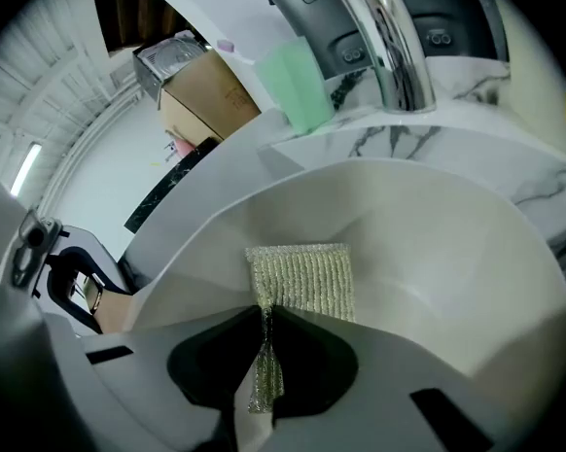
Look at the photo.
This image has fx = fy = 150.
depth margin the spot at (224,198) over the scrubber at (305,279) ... 10 cm
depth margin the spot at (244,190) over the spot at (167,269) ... 13 cm
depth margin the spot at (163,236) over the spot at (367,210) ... 4 cm
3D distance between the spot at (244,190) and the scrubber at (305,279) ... 17 cm
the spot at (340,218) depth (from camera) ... 13 cm
